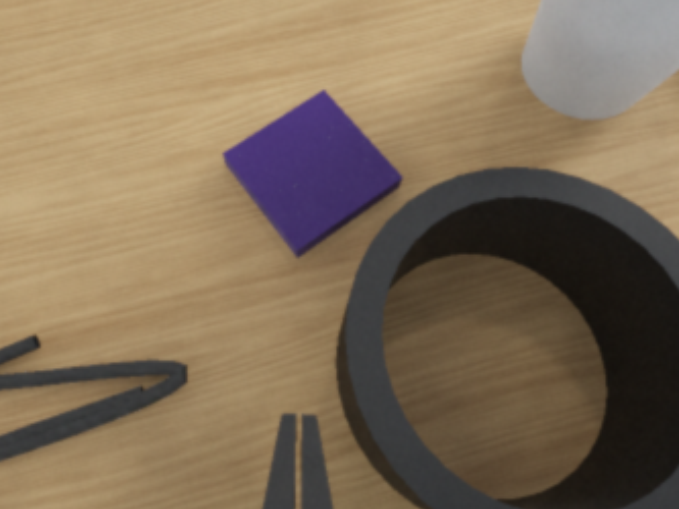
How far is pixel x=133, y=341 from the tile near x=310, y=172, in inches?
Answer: 3.3 inches
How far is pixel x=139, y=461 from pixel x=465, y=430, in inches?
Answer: 3.9 inches
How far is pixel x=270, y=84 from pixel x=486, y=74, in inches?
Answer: 3.3 inches
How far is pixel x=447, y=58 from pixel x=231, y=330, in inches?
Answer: 5.3 inches
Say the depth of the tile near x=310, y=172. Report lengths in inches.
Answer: 7.8 inches
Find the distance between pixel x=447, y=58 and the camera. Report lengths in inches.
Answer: 9.0 inches
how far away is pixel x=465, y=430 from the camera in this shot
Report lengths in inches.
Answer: 7.2 inches
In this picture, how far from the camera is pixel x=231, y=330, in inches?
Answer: 7.4 inches
